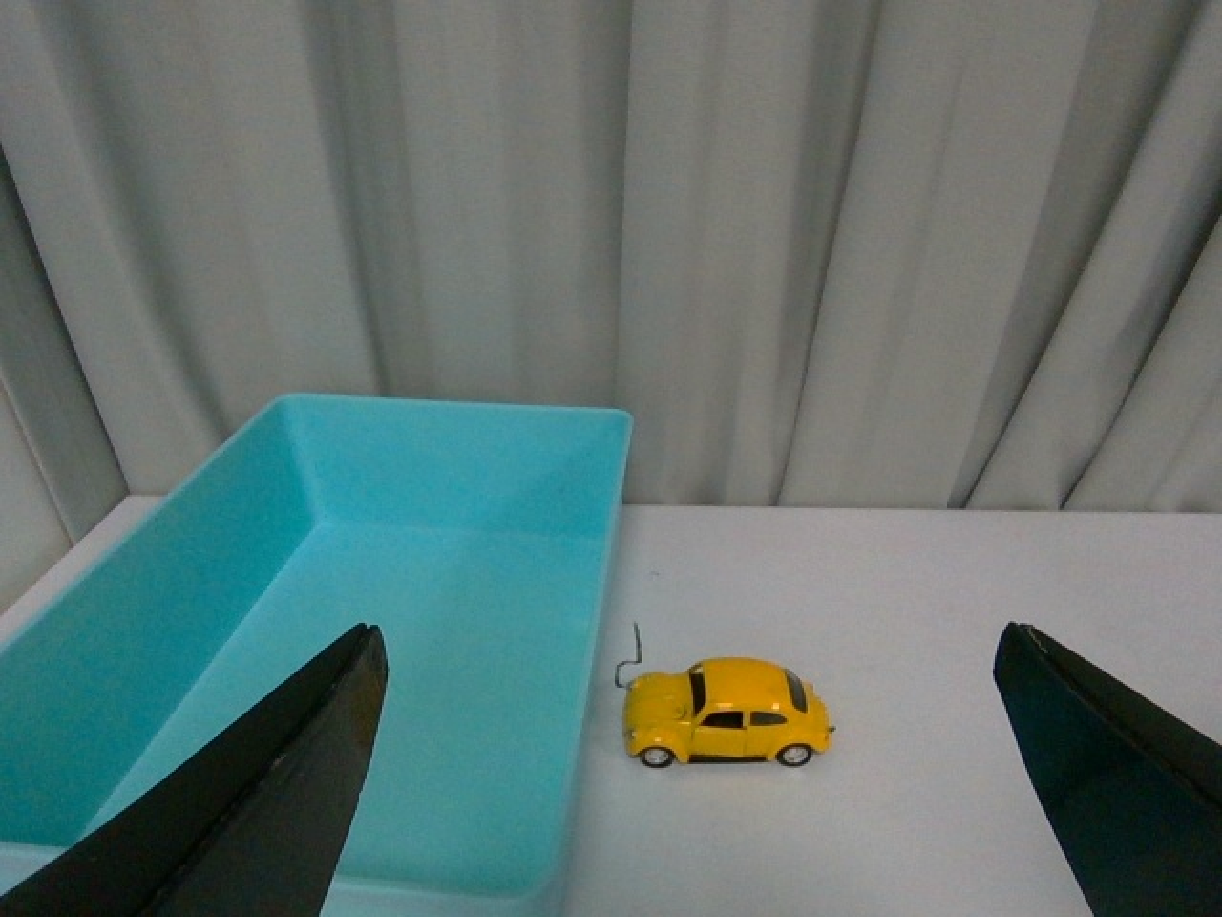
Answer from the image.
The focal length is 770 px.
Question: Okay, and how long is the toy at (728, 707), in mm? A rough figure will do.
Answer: About 102 mm

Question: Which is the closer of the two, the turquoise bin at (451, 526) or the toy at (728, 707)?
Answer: The toy

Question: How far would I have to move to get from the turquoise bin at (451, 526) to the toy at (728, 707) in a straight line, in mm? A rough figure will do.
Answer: About 258 mm

